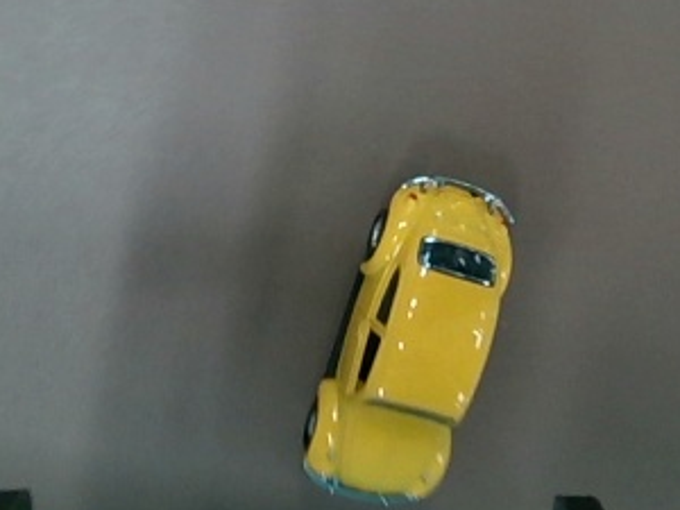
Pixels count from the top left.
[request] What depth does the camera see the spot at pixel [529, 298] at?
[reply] Around 31.1 centimetres.
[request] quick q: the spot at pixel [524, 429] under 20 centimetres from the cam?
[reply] no
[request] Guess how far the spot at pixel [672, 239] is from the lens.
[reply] 31.5 centimetres from the camera.
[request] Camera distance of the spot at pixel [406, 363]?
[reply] The camera is 26.7 centimetres from the spot at pixel [406, 363].
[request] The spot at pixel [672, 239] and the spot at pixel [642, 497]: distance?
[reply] About 9.8 centimetres.
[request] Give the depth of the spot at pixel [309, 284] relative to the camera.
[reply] Roughly 29.7 centimetres.
